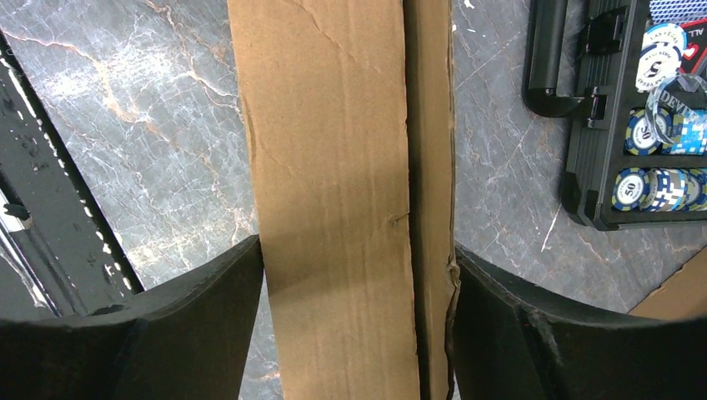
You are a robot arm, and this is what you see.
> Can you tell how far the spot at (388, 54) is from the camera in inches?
Its depth is about 5.0 inches.
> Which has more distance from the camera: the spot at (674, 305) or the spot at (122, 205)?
Looks like the spot at (674, 305).
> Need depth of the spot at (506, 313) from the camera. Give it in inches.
About 3.1 inches from the camera.
